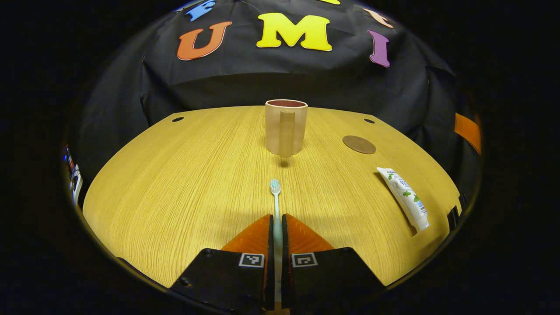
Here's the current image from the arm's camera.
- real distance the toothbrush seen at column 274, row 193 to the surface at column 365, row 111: 71.2 centimetres
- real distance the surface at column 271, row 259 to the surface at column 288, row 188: 12.5 centimetres
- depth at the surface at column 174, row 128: 36.1 centimetres
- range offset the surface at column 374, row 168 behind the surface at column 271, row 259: 15.8 centimetres
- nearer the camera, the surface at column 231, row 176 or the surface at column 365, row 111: The surface at column 231, row 176
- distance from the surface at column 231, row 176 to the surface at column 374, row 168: 26.1 centimetres
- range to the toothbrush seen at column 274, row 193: 17.7 centimetres
